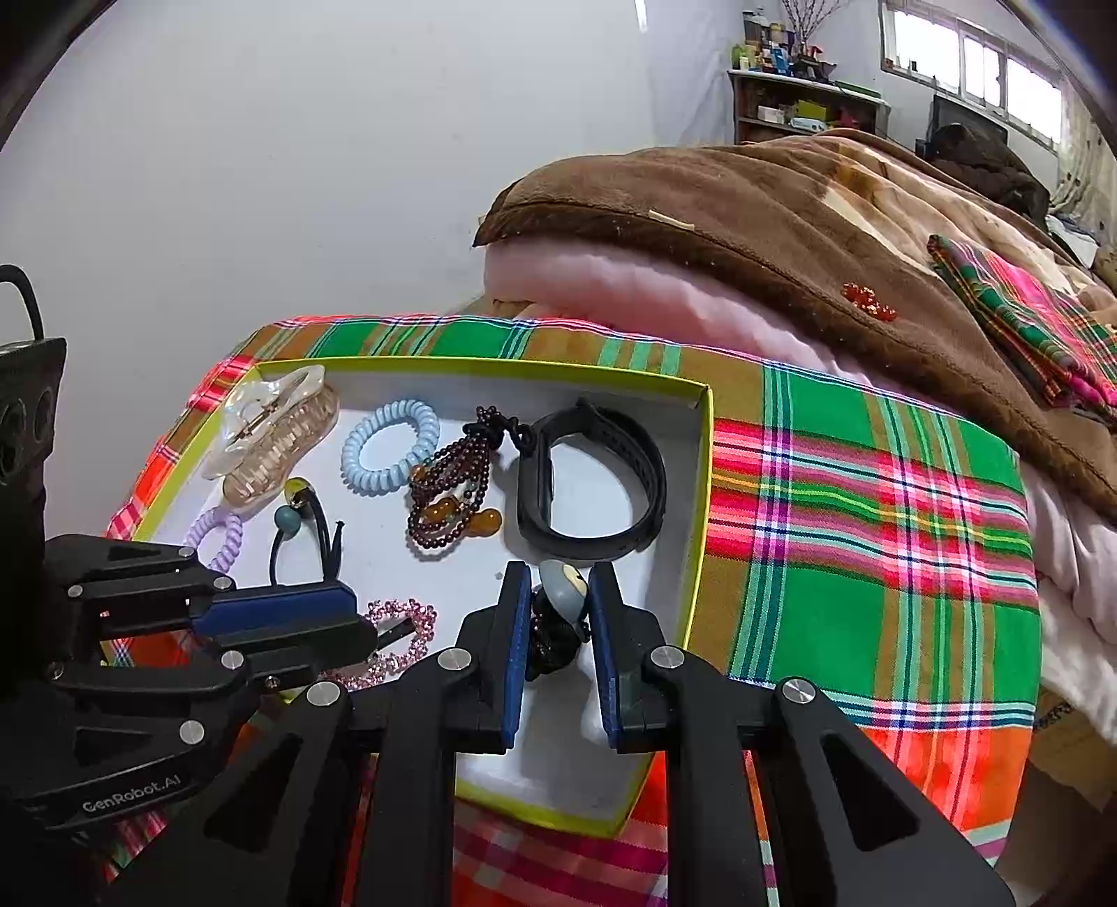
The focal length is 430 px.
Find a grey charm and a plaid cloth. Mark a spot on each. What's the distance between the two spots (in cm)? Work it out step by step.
Grey charm: pixel (563, 594), depth ≈ 10.7 cm
Plaid cloth: pixel (873, 531), depth ≈ 13.4 cm
Gap across the image ≈ 12.3 cm
Depth gap = 13.4 − 10.7 = 2.7 cm
Distance = √(gap across the image² + depth gap²) = √(12.3² + 2.7²) = 12.6 cm
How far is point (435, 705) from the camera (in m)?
0.065
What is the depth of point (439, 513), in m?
0.164
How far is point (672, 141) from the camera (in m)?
1.238
